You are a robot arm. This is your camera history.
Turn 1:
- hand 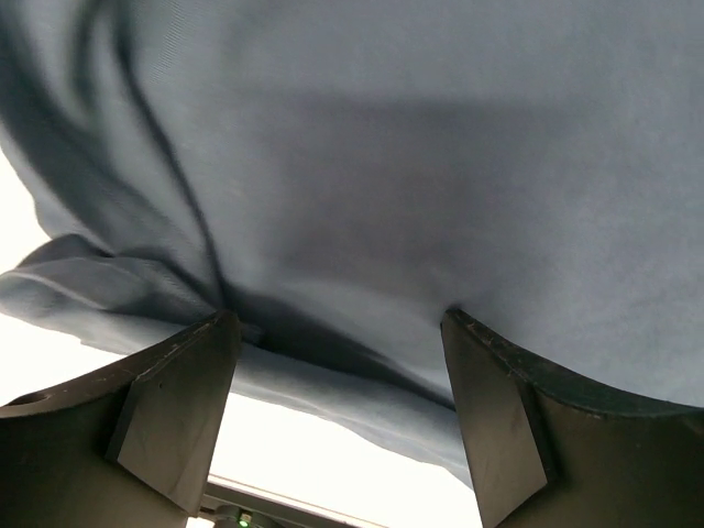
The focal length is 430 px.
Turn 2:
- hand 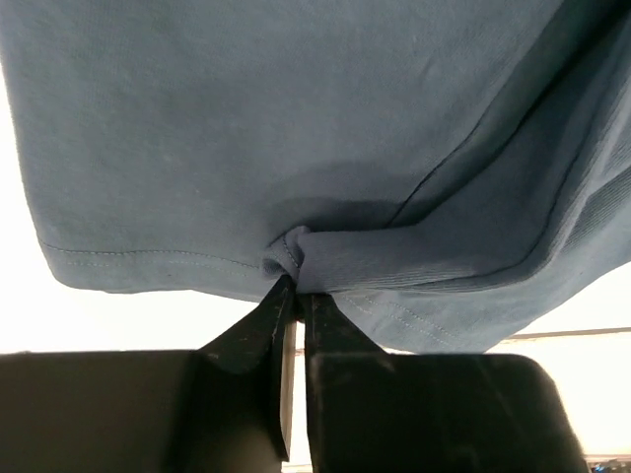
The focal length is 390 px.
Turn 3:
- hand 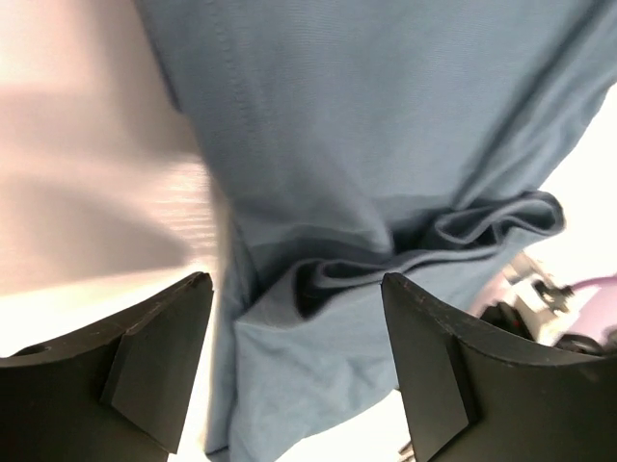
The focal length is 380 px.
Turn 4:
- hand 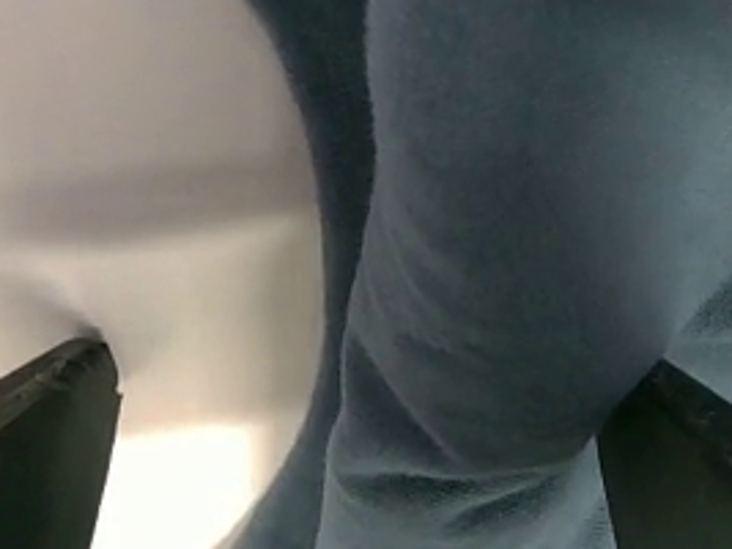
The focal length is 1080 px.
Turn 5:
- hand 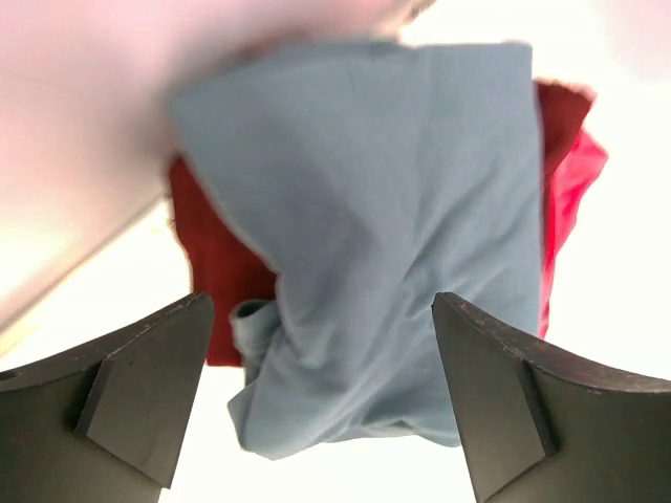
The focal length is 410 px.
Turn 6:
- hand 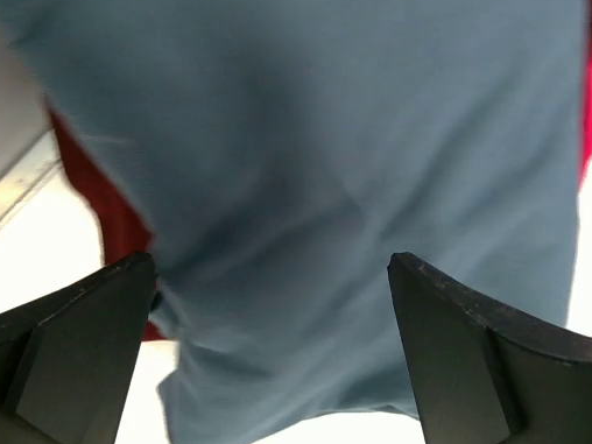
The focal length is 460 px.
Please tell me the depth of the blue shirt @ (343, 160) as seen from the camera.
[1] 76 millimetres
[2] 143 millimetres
[2] 143 millimetres
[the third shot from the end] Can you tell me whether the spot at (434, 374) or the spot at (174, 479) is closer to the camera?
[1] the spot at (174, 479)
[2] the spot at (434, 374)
[2] the spot at (434, 374)
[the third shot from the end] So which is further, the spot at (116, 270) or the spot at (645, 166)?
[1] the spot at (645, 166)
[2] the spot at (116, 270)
[2] the spot at (116, 270)
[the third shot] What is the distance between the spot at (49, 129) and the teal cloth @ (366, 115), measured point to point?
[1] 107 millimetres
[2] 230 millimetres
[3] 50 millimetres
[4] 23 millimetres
[1] 107 millimetres
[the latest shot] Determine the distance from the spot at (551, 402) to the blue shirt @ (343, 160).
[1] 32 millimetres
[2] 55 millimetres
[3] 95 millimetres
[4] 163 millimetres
[3] 95 millimetres
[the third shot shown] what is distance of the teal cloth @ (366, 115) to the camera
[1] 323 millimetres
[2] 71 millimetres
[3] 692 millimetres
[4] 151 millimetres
[4] 151 millimetres
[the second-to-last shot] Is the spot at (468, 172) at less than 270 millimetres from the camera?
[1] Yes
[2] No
[1] Yes
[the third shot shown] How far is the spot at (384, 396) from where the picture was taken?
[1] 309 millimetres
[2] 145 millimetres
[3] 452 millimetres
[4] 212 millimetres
[1] 309 millimetres
